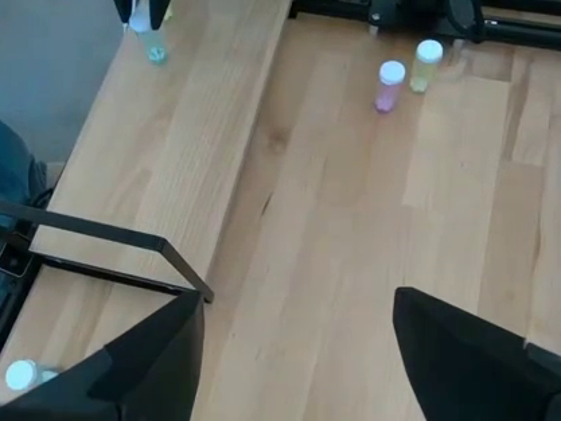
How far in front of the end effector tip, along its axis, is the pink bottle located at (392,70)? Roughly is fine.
I'd say 0.41 meters.
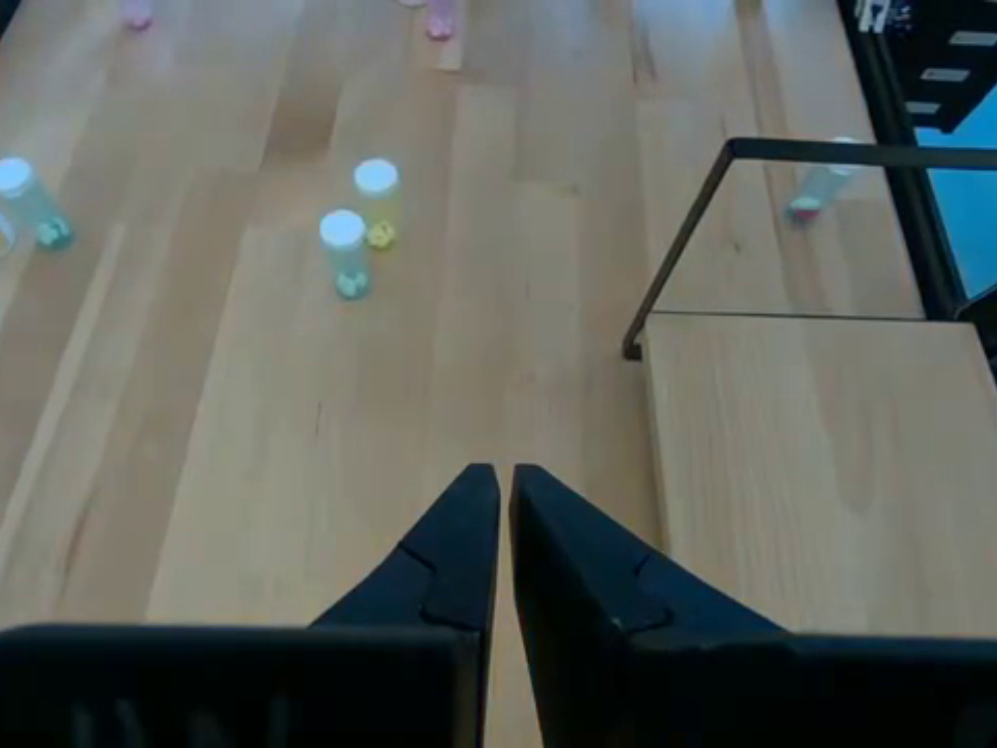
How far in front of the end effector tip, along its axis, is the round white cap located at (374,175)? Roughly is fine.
I'd say 0.34 meters.
